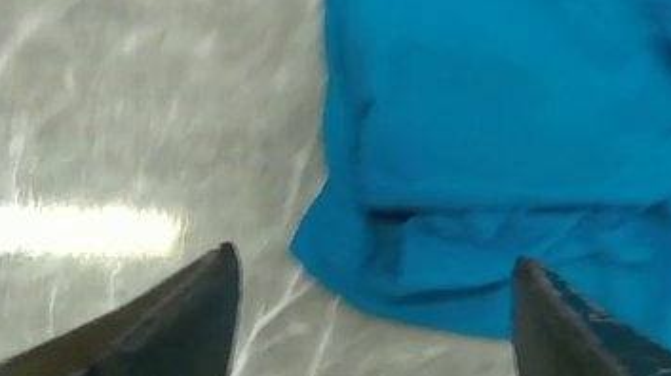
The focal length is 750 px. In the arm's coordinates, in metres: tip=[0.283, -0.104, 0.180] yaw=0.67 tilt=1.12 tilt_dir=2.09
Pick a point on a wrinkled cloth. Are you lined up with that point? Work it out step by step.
Wrinkled cloth: at (555, 6)
Going straight down, the gripper lands at: (266, 308)
Offset right in the image ≈ 0.112 m
Offset up in the image ≈ 0.130 m
Image right, in the arm's axes = (cos(yaw), sin(yaw)) = (cos(0.67), sin(0.67)) = (0.784, 0.621)
Image up, in the arm's axes = (-sin(yaw), cos(yaw)) = (-0.621, 0.784)
Move = offset right · image right + offset up · image up = 0.112 · (0.784, 0.621) + 0.130 · (-0.621, 0.784) = (0.007, 0.171) m
Goal = tip + move = (0.283, -0.104) + (0.007, 0.171) = (0.290, 0.067) m
Length of the move = √(0.007² + 0.171²) = 0.171 m
Lined up (within 0.02 m)? 0.171 ≥ 0.02, so no
